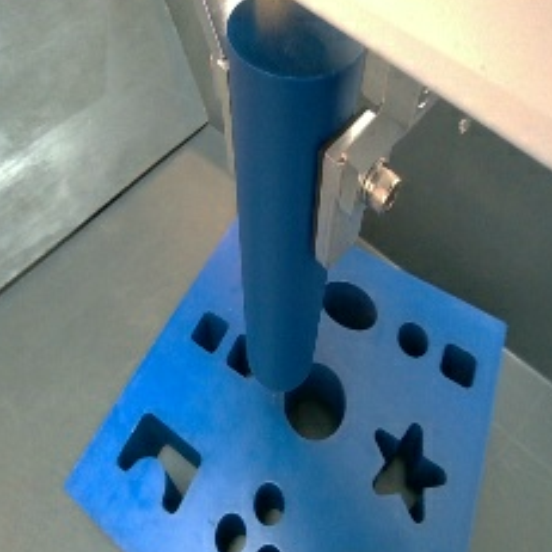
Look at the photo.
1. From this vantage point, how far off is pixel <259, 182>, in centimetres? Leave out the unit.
12.0
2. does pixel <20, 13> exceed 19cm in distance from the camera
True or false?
True.
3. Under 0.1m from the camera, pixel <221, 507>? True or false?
False.
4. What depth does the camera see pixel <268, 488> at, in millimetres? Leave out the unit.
236
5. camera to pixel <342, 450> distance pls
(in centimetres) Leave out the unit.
23.9
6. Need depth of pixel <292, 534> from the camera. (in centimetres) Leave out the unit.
21.8
